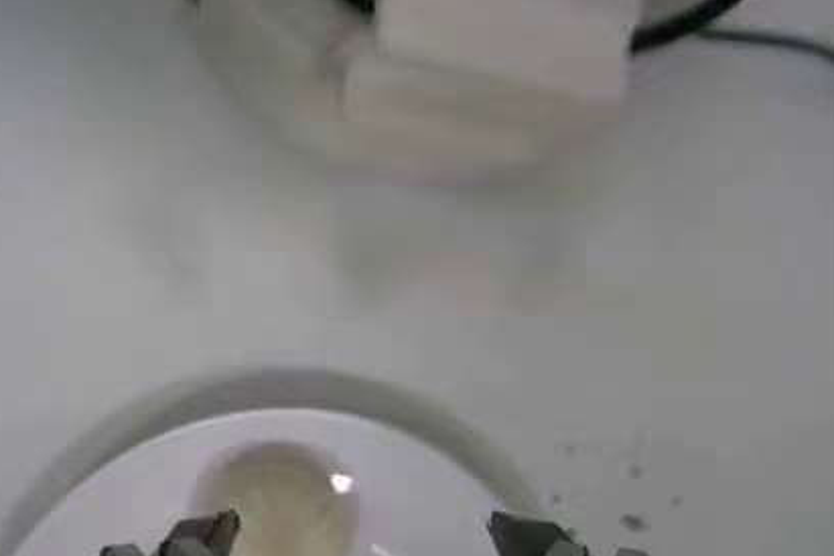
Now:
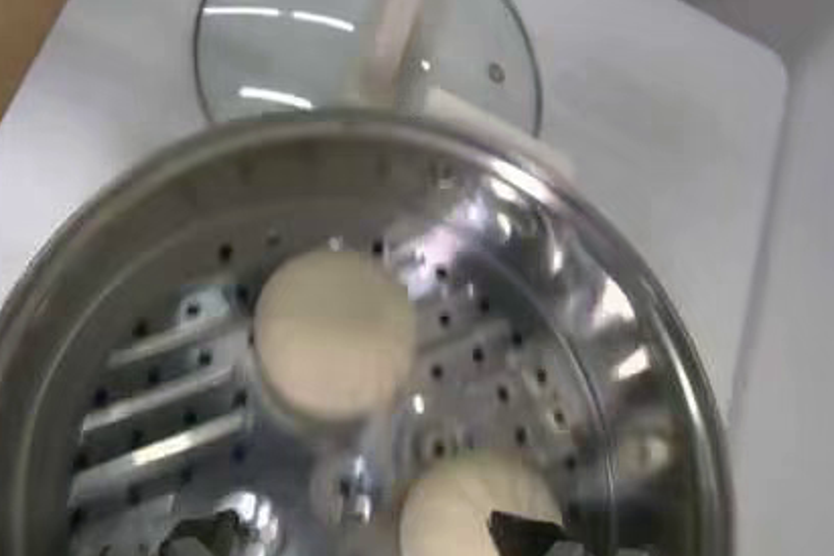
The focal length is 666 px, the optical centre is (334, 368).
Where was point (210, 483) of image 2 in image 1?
out of view
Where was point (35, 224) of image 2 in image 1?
out of view
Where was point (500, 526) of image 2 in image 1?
on the gripper
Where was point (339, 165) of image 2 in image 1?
out of view
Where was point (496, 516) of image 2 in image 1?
on the gripper
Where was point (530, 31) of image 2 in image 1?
out of view
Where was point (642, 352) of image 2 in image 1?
out of view
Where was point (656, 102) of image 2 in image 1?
out of view
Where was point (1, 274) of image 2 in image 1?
out of view
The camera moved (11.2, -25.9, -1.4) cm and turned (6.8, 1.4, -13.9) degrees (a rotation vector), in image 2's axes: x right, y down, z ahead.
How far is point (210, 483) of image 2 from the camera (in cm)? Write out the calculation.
In image 1: out of view, so can't triangulate
Estimated depth ≈ 29.9 cm
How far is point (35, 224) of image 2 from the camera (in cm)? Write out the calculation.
In image 1: out of view, so can't triangulate
Estimated depth ≈ 45.2 cm
